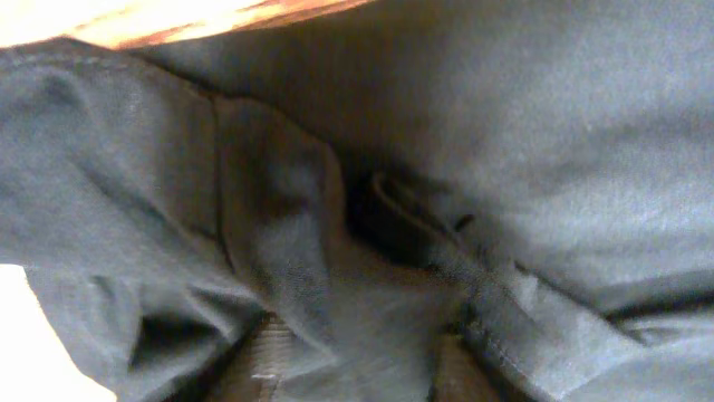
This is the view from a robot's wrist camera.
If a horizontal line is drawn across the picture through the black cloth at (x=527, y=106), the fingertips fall below it.
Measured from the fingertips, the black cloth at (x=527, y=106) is 0.080 m away.
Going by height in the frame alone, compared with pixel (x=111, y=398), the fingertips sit higher.
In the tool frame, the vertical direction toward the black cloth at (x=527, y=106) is up.
